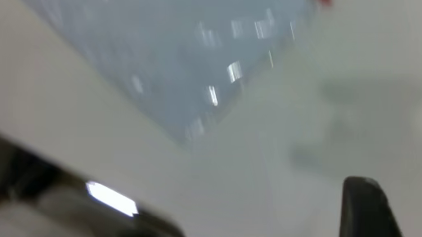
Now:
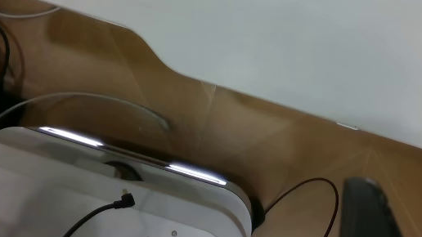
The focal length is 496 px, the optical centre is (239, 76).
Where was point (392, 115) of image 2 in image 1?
out of view
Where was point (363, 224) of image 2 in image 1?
on the gripper
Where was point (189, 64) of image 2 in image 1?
out of view
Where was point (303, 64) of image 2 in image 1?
out of view
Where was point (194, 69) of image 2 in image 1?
out of view
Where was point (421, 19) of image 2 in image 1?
out of view
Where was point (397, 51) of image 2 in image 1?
out of view
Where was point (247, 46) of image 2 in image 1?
out of view
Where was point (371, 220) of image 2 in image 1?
on the gripper
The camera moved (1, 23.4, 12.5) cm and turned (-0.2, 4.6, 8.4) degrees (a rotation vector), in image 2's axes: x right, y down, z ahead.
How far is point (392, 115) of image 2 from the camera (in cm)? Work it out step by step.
Match in image 1: out of view, so can't triangulate
Depth by eye ≈ 41.1 cm
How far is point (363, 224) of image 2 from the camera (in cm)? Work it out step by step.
Match in image 1: it moves with the camera, so can't triangulate
Depth by eye ≈ 9.8 cm
